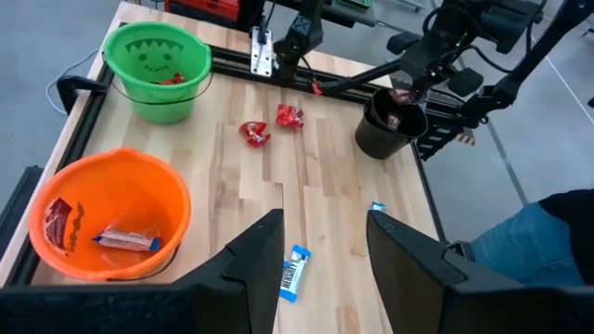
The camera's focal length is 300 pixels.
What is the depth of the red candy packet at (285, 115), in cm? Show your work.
Physical span ≈ 5.9 cm
Edge pixels: (277, 114), (302, 117)
Span in the image = sqrt((302 - 277)^2 + (117 - 114)^2) = 25 px
Depth = focal length * physical span / span in the image = 300 * 5.9 / 25 = 70.8 cm
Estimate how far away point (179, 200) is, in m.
0.407
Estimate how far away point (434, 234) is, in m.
0.678
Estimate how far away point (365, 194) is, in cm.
67.1
